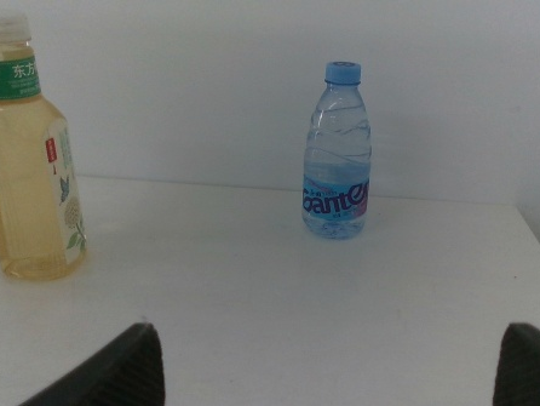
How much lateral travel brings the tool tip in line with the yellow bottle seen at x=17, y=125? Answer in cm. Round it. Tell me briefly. Looks like 21 cm to the left.
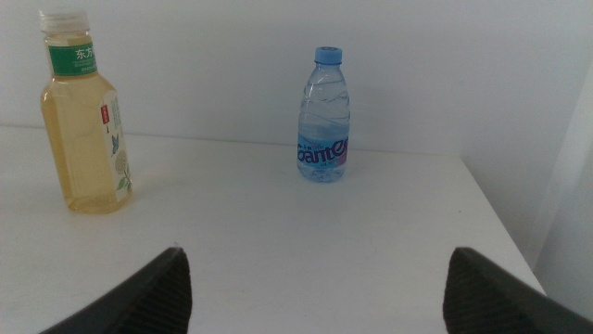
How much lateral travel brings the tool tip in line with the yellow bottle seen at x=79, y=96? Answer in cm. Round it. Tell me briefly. Looks like 21 cm to the left.
